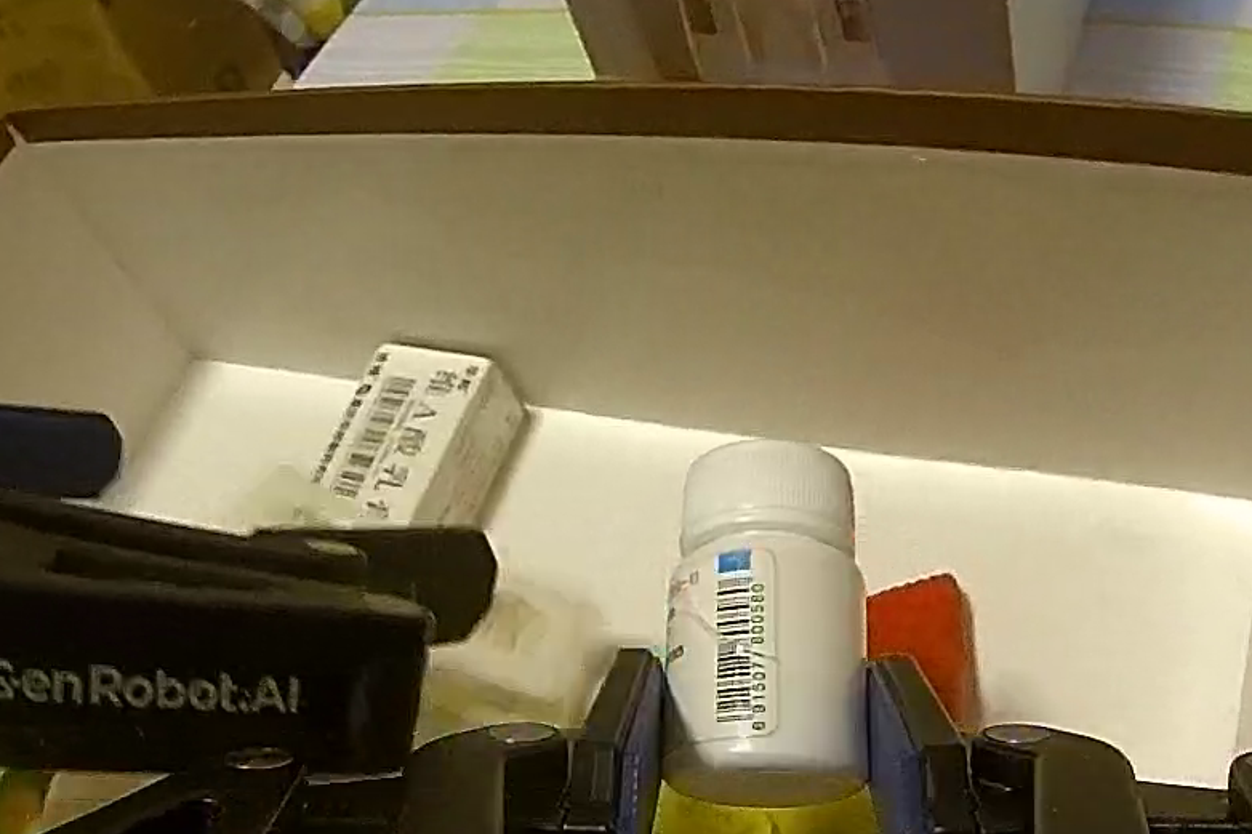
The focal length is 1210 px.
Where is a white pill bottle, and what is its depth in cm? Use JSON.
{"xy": [769, 585], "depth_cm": 14.1}
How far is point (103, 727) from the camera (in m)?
0.103
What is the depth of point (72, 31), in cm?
90.0
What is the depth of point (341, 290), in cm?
31.1
